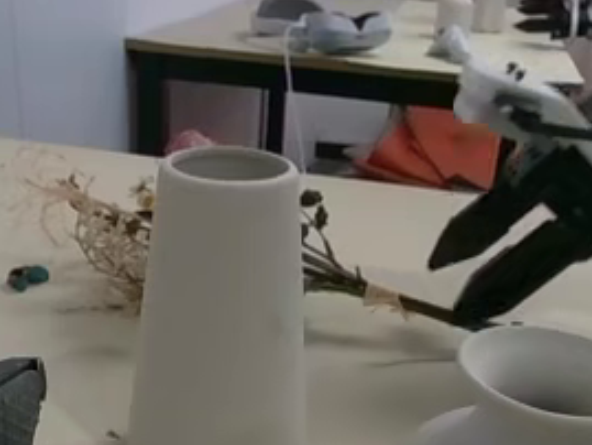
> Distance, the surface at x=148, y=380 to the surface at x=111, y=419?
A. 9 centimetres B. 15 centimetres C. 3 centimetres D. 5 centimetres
A
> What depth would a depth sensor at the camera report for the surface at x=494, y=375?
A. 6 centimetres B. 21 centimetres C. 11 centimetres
B
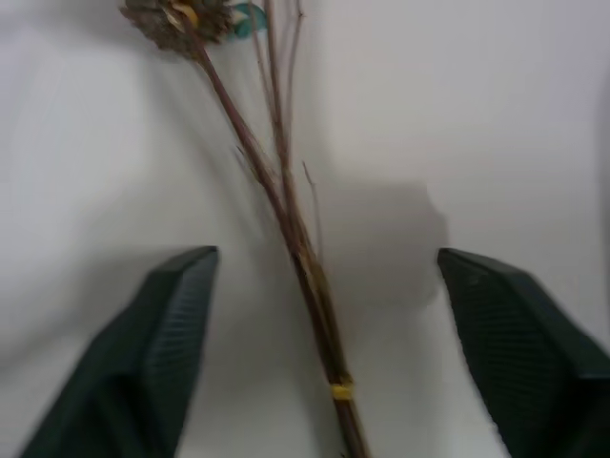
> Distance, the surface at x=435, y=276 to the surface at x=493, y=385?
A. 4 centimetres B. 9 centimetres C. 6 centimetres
A
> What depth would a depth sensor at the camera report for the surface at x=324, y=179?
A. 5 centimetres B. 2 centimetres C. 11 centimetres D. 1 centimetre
C
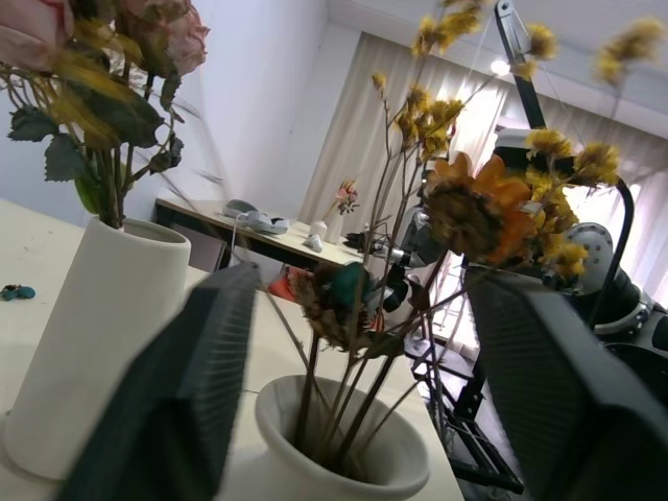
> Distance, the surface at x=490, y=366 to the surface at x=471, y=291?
2 centimetres
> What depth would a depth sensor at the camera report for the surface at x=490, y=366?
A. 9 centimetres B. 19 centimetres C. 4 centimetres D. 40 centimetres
A
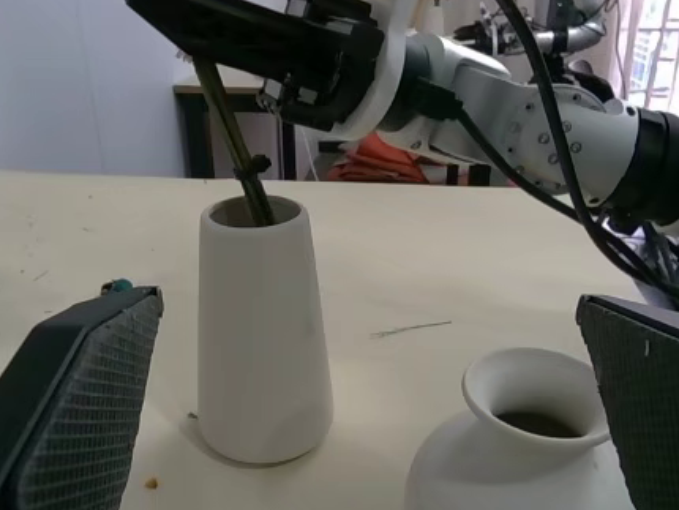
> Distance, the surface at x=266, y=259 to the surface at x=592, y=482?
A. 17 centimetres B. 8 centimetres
A
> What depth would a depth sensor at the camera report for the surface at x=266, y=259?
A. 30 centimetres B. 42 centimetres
A
